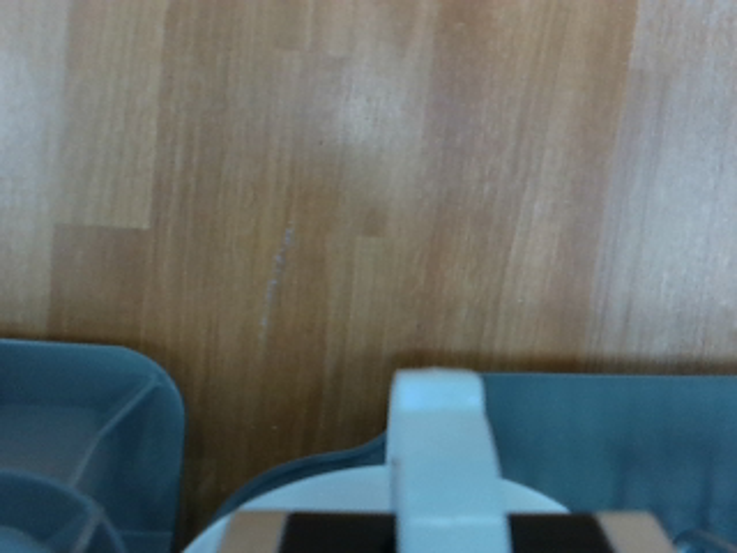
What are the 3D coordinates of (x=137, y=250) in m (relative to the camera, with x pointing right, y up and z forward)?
(-0.075, 0.008, 0.217)

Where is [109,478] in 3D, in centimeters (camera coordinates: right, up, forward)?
(-7.6, -5.7, 19.8)

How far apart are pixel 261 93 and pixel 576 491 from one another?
161 millimetres

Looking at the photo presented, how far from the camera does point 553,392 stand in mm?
224

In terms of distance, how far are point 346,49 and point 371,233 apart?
0.189ft

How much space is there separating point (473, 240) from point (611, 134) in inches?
2.29

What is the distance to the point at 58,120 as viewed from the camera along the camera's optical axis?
0.21 m

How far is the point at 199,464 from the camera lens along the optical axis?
22.9cm

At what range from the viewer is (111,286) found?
0.22 meters

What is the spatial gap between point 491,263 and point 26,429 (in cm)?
14.6

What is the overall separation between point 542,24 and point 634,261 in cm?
8.5

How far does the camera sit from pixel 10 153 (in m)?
0.21

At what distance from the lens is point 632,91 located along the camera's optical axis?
0.771ft

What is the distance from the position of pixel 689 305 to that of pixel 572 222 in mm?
54

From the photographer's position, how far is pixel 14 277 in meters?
0.21

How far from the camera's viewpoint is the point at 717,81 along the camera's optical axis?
0.24m

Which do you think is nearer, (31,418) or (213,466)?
(31,418)

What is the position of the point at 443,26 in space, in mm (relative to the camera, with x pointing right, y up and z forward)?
(20, 78, 222)

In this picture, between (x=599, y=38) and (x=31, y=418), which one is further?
(x=599, y=38)

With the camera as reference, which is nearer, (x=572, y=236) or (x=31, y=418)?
(x=31, y=418)

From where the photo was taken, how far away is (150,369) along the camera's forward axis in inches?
8.24
